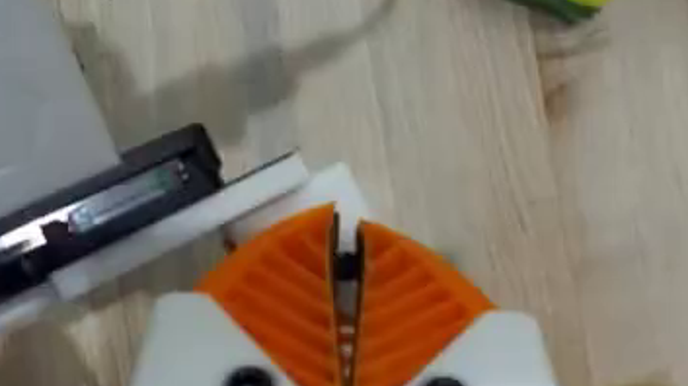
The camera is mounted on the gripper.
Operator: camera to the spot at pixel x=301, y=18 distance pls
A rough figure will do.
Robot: ~15 in
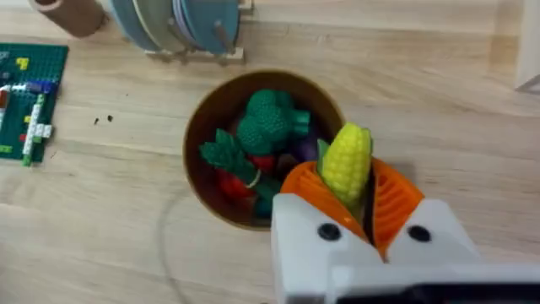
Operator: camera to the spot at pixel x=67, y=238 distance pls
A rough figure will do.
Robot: ~15 in
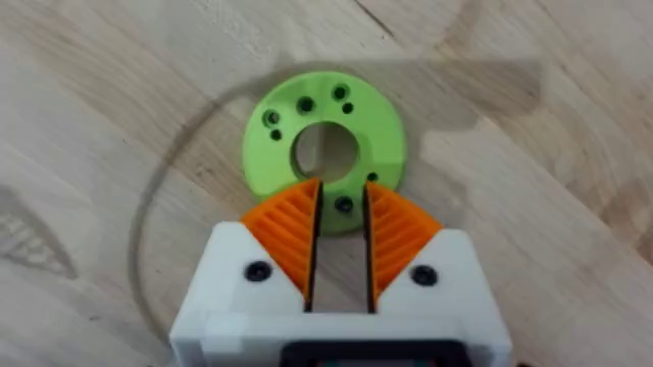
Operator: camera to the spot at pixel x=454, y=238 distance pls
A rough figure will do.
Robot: ~6 in
